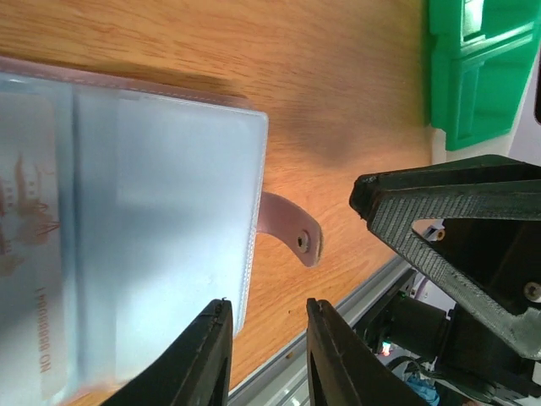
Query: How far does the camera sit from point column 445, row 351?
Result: 359 millimetres
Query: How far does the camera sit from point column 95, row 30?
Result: 90 millimetres
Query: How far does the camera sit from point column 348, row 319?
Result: 331 millimetres
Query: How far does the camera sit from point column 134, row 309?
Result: 109 millimetres
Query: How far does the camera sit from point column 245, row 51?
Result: 135 millimetres
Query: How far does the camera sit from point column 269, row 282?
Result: 193 millimetres
